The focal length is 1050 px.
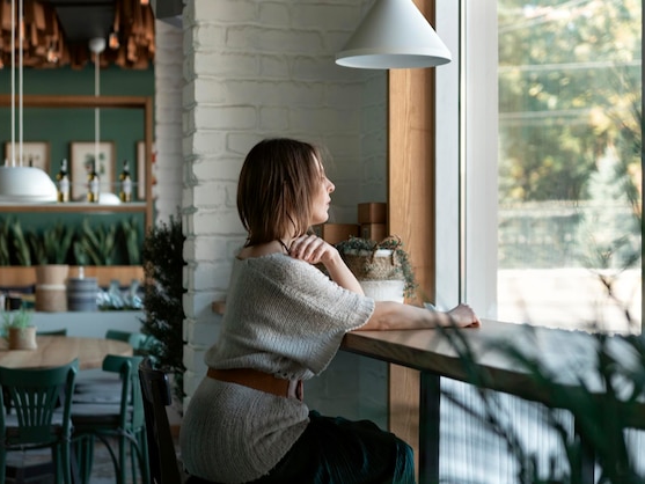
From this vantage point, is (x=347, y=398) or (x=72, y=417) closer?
(x=347, y=398)

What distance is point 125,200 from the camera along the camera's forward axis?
8763mm

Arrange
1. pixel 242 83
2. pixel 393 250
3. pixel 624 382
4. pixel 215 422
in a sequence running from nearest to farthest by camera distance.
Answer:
pixel 624 382 < pixel 215 422 < pixel 393 250 < pixel 242 83

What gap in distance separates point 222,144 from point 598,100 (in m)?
1.50

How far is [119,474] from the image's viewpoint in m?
4.90

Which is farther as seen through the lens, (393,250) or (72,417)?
(72,417)

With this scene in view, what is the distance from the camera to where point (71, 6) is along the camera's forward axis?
29.9 feet

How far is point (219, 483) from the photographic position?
2.19 meters

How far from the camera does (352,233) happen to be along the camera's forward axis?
11.4 ft

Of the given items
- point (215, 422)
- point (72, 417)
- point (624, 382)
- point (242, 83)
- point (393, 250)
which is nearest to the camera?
point (624, 382)

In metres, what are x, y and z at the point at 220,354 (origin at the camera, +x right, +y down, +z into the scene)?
(-0.22, 0.25, 2.29)

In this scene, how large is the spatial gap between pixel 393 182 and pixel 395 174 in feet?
0.09

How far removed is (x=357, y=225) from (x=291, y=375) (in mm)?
1245

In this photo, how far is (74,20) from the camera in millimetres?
9771

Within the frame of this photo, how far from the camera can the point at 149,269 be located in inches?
174

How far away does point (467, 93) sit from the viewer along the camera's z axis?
334cm

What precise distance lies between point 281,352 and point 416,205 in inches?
46.6

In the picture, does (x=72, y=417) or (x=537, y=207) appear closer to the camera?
(x=537, y=207)

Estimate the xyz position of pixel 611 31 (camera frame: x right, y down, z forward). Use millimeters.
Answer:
(700, -508, 2542)

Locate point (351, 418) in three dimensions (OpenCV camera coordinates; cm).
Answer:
(10, 62, 368)

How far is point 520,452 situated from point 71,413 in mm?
4721

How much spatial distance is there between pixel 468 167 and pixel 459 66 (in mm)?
323

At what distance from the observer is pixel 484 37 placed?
3266mm
